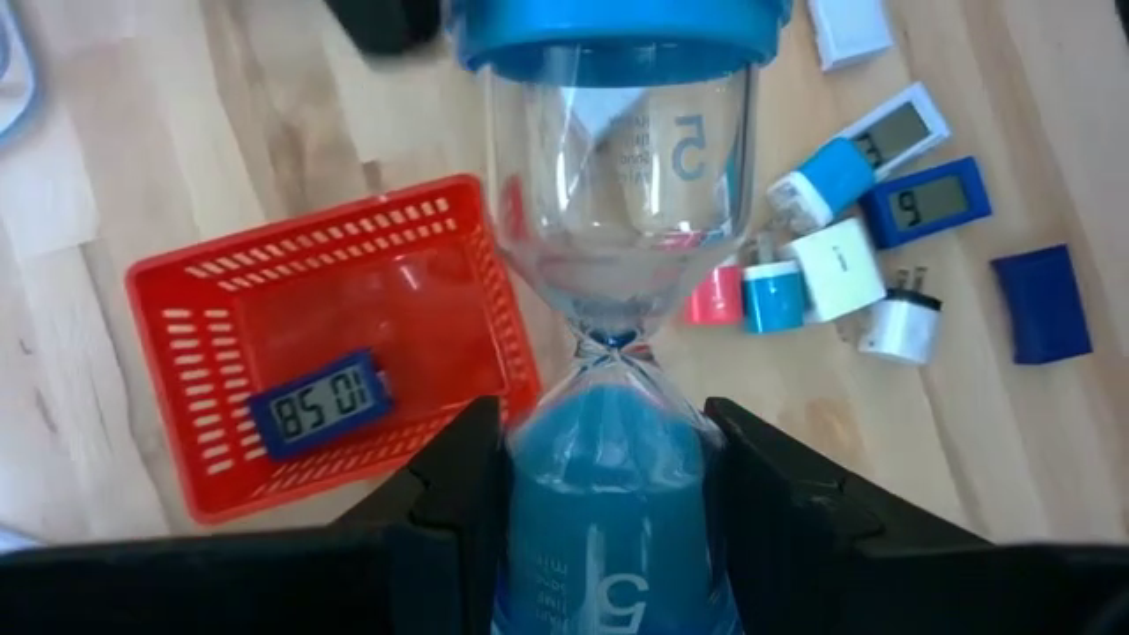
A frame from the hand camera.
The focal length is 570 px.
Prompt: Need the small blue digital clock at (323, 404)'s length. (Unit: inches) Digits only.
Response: 2.4

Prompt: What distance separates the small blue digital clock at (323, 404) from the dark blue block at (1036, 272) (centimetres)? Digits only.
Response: 38.6

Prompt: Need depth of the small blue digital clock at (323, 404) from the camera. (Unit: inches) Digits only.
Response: 10.9

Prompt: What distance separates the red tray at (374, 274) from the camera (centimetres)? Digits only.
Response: 29.3

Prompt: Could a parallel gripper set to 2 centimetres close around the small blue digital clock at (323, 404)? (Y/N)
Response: N.

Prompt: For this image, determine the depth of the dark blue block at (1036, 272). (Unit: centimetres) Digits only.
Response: 31.3

